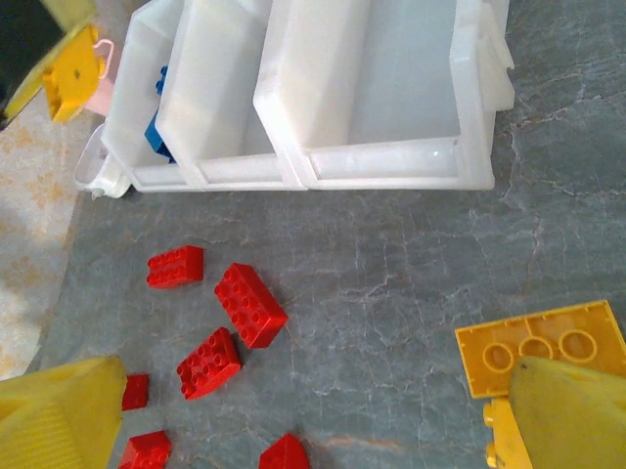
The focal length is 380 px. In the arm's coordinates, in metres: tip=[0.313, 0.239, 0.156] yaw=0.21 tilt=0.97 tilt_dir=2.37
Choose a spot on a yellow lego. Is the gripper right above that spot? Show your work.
Yellow lego: pixel (579, 334)
Spot straight below the gripper: (474, 361)
Offset right in the image ≈ 0.043 m
Offset up in the image ≈ 0.011 m
Image right, in the arm's axes = (cos(yaw), sin(yaw)) = (cos(0.21), sin(0.21)) = (0.978, 0.208)
Image up, in the arm's axes = (-sin(yaw), cos(yaw)) = (-0.208, 0.978)
Move = offset right × image right + offset up × image up = 0.043 × (0.978, 0.208) + 0.011 × (-0.208, 0.978) = (0.040, 0.020) m
New position = tip + move = (0.313, 0.239) + (0.040, 0.020) = (0.353, 0.259) m
Length of the move = √(0.040² + 0.020²) = 0.045 m
Lined up (within 0.02 m)? 0.045 ≥ 0.02, so no
